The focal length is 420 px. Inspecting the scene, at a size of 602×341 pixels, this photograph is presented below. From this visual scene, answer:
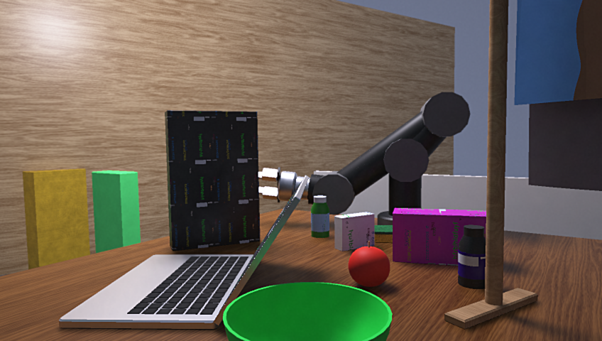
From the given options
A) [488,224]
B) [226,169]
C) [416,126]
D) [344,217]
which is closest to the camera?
[488,224]

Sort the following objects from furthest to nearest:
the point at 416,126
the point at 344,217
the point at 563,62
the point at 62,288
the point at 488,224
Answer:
the point at 416,126, the point at 344,217, the point at 62,288, the point at 488,224, the point at 563,62

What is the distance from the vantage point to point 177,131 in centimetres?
87.8

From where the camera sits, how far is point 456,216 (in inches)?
29.59

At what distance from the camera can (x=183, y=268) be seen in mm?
726

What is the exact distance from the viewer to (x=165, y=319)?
52.0 centimetres

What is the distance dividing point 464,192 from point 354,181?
0.430m

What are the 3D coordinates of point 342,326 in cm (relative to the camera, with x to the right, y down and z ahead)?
(4.6, 17.2, 46.2)

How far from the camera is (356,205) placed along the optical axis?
151.4 cm

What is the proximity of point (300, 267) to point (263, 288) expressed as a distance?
0.298 meters

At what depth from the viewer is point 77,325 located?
0.522 m

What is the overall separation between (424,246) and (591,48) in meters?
0.437

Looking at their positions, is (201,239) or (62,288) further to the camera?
(201,239)

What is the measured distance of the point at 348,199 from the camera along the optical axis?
107.7 cm

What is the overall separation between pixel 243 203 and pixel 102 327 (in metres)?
0.456

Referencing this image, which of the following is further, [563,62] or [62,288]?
[62,288]

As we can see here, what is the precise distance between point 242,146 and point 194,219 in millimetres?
190

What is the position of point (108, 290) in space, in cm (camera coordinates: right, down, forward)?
(-28.6, 17.9, 62.3)

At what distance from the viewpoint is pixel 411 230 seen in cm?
77.5

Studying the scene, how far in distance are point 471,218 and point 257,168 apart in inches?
18.23

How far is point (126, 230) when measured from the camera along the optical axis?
201.4 cm

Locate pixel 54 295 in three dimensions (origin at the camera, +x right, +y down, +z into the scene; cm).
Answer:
(-37.9, 19.1, 64.2)
